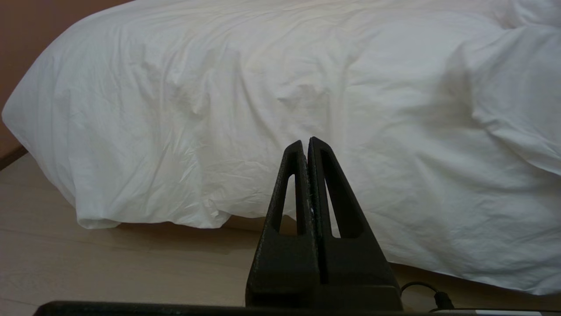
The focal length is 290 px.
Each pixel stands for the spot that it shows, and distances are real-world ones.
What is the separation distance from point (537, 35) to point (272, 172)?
1.675 feet

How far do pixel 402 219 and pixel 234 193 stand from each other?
0.314 metres

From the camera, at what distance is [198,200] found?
0.619 metres

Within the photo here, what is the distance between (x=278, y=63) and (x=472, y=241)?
47.8 centimetres

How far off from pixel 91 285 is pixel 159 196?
0.431 meters

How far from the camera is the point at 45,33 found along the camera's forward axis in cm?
137.8

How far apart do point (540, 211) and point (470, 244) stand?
0.120m

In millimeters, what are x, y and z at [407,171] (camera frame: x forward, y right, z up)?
(490, 217, -18)

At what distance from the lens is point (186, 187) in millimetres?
610

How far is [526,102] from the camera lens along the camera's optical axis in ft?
1.434

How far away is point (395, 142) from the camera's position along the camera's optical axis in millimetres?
485

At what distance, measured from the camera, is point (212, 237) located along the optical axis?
899 mm

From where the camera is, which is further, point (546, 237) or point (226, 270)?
point (226, 270)

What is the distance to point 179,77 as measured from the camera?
0.551m

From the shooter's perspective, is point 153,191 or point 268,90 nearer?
point 268,90

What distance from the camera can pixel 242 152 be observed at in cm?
52.2

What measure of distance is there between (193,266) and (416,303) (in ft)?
1.989

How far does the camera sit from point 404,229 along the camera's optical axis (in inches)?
20.83

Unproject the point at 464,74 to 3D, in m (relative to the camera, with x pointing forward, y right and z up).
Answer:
(0.465, 0.300, 0.142)

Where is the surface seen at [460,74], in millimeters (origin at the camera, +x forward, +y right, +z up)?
(466, 294, 142)

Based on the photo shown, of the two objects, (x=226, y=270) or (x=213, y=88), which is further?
(x=226, y=270)

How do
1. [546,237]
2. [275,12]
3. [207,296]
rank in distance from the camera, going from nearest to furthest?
[546,237] → [275,12] → [207,296]

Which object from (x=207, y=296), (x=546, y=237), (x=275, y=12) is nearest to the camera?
(x=546, y=237)
